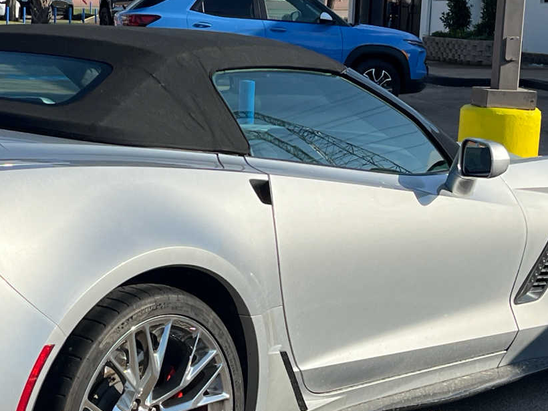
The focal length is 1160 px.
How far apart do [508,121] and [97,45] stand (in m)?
5.57

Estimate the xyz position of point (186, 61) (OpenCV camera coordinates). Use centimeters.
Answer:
(-28, -46, 372)

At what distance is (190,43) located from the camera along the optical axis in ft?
12.7

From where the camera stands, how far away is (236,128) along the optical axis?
3.63 m

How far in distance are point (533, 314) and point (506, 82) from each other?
16.0ft

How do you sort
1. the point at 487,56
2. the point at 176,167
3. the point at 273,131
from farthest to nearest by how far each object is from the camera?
the point at 487,56 > the point at 273,131 > the point at 176,167

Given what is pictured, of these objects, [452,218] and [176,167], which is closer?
[176,167]

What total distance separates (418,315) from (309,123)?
0.75m

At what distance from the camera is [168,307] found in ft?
9.97

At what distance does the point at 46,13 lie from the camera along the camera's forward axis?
33585mm

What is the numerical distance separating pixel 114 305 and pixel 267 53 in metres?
1.42

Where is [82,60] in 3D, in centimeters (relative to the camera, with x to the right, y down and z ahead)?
(-63, -48, 380)

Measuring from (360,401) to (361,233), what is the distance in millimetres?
576

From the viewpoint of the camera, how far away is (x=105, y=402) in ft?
9.72

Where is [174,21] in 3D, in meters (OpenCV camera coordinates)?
(-1.38, -2.54, 16.11)

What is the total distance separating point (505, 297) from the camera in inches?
175

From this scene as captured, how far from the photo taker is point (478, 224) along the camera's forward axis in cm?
425

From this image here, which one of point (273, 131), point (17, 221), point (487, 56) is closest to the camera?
point (17, 221)

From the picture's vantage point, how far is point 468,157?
4159mm

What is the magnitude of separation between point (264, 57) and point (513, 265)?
1269 mm

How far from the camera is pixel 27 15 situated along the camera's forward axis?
5774 cm

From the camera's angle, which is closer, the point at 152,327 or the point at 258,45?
the point at 152,327

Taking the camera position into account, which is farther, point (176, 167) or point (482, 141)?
point (482, 141)
